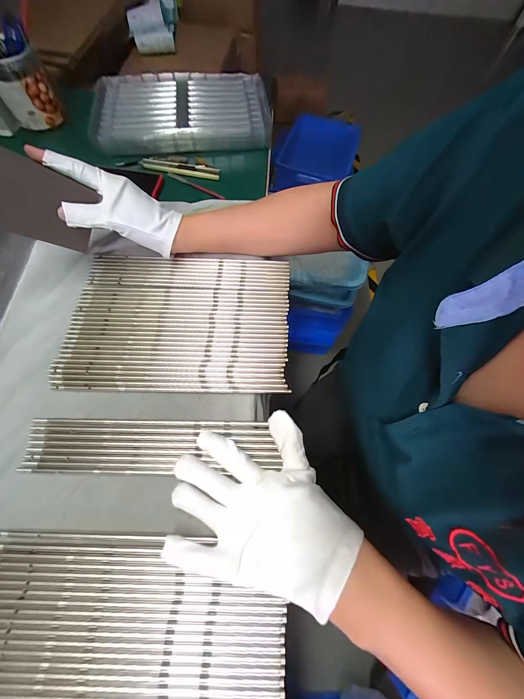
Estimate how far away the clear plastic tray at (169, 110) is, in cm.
46.2
